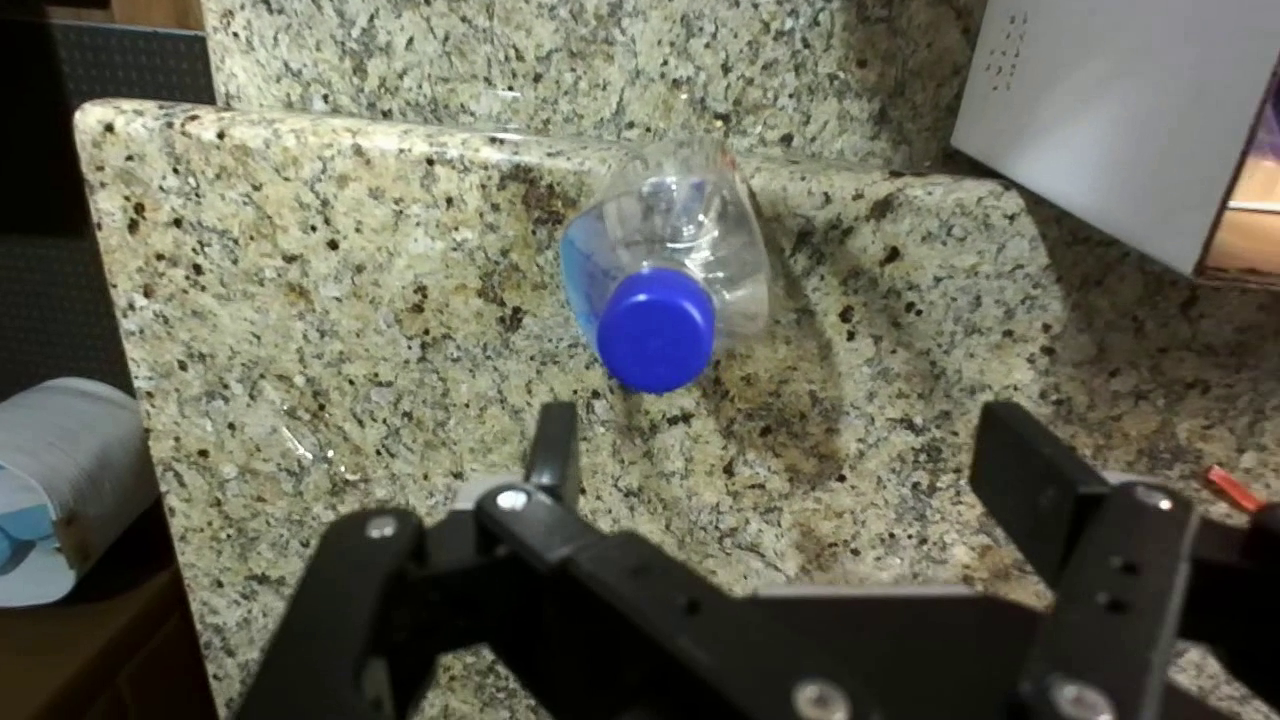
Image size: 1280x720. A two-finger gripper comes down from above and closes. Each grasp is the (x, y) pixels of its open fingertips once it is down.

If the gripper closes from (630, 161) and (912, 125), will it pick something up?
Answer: No

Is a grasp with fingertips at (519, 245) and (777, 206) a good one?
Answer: No

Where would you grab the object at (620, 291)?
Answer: [[530, 299], [782, 270]]

